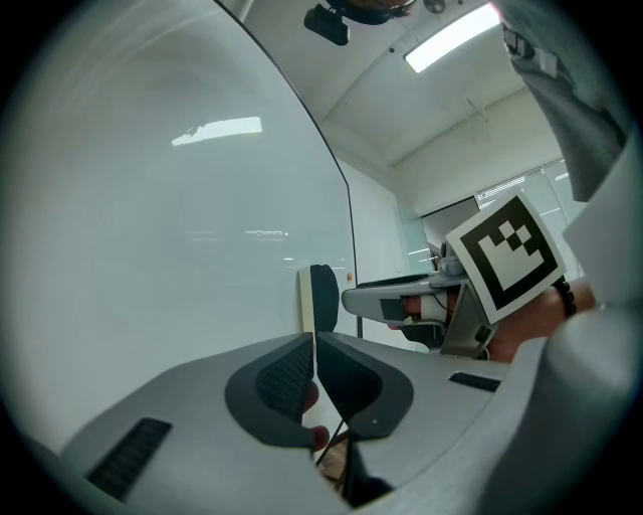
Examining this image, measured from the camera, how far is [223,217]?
11.9cm

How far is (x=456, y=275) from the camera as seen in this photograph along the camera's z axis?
0.097 m

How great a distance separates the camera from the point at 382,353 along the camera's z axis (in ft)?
0.235

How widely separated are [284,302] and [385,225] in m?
1.545

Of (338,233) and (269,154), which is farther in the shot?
(338,233)

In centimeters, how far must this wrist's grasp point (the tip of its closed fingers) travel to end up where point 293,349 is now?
3.9

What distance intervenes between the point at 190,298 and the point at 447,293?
0.638ft

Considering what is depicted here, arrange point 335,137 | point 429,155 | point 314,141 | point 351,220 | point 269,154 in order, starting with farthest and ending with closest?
point 429,155, point 335,137, point 351,220, point 314,141, point 269,154

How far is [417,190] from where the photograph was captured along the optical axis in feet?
7.623

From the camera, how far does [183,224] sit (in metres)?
0.086

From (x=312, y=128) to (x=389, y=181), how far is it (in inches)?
101.75

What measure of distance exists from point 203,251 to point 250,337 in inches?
3.52

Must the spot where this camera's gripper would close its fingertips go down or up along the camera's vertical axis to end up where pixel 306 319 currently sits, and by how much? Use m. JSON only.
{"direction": "down", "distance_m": 0.034}

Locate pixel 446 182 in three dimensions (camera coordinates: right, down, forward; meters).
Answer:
(2.104, -1.272, 1.977)

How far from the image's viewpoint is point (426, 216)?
2.369 m

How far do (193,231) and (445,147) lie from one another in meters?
3.365

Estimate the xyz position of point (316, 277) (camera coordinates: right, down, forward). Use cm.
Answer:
(-0.7, 2.8, 21.7)

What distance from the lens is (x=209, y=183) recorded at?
0.105 m

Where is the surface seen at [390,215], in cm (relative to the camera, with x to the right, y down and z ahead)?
(79.4, -48.8, 163.8)

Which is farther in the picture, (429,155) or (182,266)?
(429,155)

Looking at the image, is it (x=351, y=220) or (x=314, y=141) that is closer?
(x=314, y=141)

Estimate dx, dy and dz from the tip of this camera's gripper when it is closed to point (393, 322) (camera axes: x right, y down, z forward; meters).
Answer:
(0.060, 0.008, 0.021)

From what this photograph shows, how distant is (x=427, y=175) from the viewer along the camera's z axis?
2149mm

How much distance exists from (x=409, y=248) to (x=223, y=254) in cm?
206.5

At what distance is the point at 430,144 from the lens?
6.387ft

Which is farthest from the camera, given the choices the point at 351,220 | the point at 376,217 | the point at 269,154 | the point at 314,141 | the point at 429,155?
the point at 429,155

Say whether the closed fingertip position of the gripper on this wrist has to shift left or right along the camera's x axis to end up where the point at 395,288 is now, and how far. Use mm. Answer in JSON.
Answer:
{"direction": "right", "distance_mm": 59}
